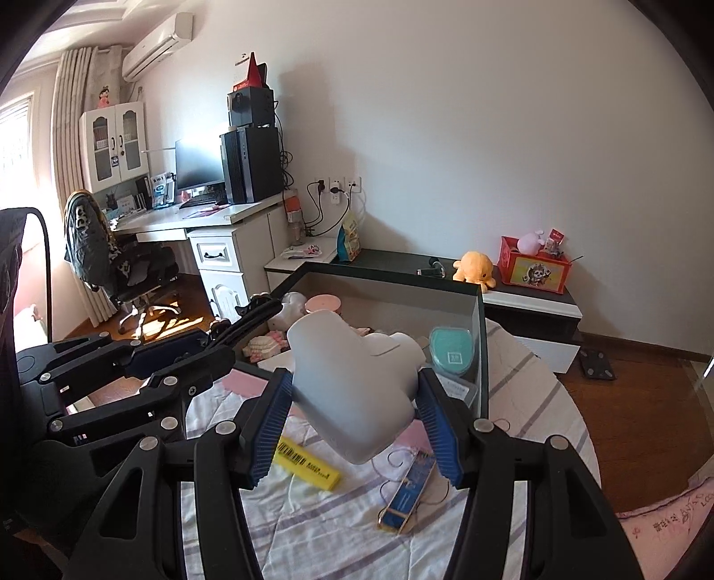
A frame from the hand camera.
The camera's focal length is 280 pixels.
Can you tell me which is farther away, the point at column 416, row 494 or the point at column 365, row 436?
the point at column 416, row 494
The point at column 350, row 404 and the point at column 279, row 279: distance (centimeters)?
around 124.8cm
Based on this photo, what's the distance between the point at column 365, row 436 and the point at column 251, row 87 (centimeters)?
around 142.3cm
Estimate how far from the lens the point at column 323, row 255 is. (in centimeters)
around 130.4cm
